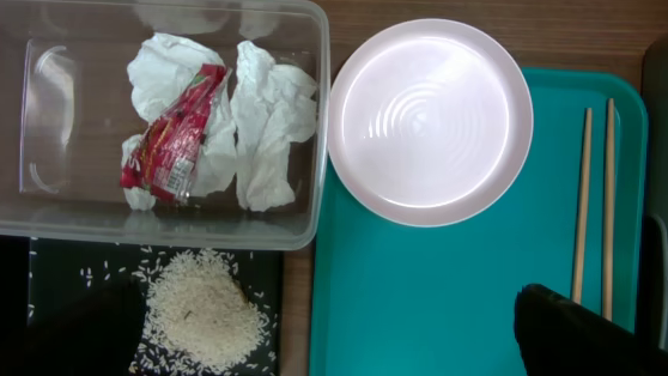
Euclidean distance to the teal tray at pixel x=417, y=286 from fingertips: 310 mm
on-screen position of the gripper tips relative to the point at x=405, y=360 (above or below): above
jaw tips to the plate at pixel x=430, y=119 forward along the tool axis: 281 mm
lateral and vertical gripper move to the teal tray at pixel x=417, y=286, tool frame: right 84 mm, down 205 mm
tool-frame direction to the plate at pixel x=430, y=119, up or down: down
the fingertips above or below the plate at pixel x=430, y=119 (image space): below
